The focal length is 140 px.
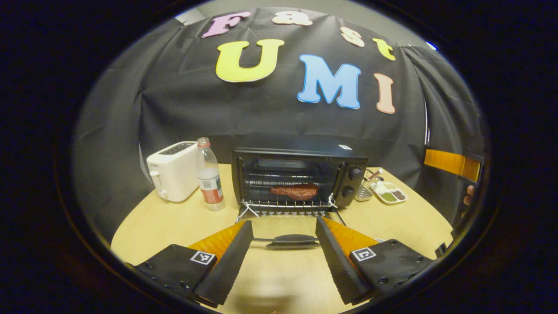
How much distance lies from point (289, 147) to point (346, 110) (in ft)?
1.62

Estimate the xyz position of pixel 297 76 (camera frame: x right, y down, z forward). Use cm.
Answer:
(8.7, -45.0, 55.5)

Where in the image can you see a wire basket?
(367, 188)

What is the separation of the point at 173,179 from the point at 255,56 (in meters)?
0.69

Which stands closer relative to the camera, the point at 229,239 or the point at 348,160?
the point at 229,239

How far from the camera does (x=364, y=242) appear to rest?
76mm

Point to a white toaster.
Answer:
[173,171]

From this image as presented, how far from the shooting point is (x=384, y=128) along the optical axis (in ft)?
2.21

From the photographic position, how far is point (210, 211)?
365 mm

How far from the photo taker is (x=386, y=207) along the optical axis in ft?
1.28

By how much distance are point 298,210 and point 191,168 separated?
0.40m

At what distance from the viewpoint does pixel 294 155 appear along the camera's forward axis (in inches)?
12.22

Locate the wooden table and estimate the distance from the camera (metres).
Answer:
(174, 218), 0.296 metres

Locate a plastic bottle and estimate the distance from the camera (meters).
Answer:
(209, 174), 0.319 meters

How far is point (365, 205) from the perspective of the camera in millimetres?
418

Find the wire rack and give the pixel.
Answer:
[287, 203]

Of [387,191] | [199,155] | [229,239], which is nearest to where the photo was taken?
[229,239]

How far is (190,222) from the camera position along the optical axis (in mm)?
303

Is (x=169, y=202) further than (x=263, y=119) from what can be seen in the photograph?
No

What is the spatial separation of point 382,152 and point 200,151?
97.5cm

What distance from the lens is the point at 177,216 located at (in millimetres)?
305

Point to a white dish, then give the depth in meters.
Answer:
(391, 193), 0.454 meters
